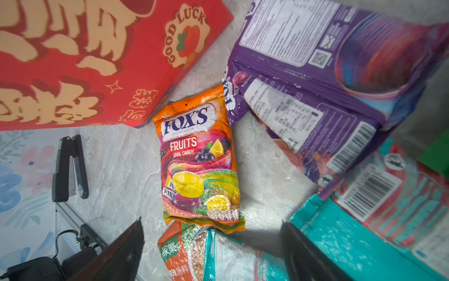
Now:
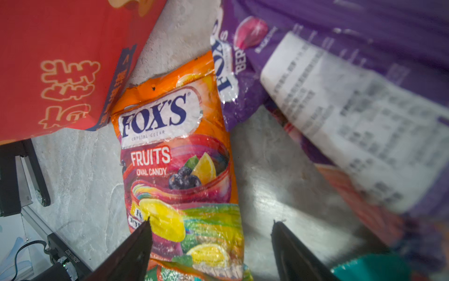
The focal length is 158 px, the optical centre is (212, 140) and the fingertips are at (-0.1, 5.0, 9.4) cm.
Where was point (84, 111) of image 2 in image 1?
[141, 114]
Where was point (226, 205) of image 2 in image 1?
[229, 170]
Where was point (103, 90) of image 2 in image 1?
[154, 104]
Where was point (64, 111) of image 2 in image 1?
[133, 113]
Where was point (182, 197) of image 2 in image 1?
[202, 166]
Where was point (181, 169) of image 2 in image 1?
[202, 149]
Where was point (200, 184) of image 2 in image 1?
[214, 158]
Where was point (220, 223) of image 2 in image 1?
[225, 181]
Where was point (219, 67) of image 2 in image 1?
[226, 92]
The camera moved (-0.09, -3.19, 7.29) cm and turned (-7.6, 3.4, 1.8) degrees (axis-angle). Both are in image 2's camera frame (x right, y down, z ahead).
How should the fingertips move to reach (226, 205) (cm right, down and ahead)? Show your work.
Match in image 1: (229, 170)
Lens distortion: small
Corrected for the turn = (229, 170) rotated by (7.6, -3.4, -1.8) degrees = (220, 148)
Disparity in y = 148 - 205 = -57 px
Pixels from centre = 148 - 140 = 8 px
Depth = (focal length · move down - pixels from centre · move ahead) / disparity = (158 · (-3.19) - 8 · 7.29) / (-57) = (-504.02 - 58.32) / (-57) = -562.34 / (-57) = 9.9 cm
Right of the camera ≈ 0.9 cm
Down from the camera ≈ 3.8 cm
Offset = (right, down, depth) - fingertips = (0.9, 3.8, 9.9) - (-0.1, 5.0, 9.4) = (1.0, -1.2, 0.5) cm
Between the fingers? maybe
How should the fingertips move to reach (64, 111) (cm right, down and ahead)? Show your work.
Match in image 1: (133, 113)
Lens distortion: small
Corrected for the turn = (133, 113) rotated by (7.6, -3.4, -1.8) degrees = (117, 92)
Disparity in x = 117 - 64 = 53 px
Pixels from centre = 117 - 212 = -95 px
Depth = (focal length · move right - pixels from centre · move ahead) / disparity = (158 · (-0.09) - (-95) · 7.29) / 53 = (-14.22 - (-692.55)) / 53 = 678.33 / 53 = 12.8 cm
Right of the camera = (x - centre x) · depth / focal length = (64 - 212) · 12.8 / 158 = -12.0 cm
Down from the camera = (y - centre y) · depth / focal length = (111 - 140) · 12.8 / 158 = -2.3 cm
Offset = (right, down, depth) - fingertips = (-12.0, -2.3, 12.8) - (-0.1, 5.0, 9.4) = (-11.9, -7.3, 3.4) cm
Between the fingers? no
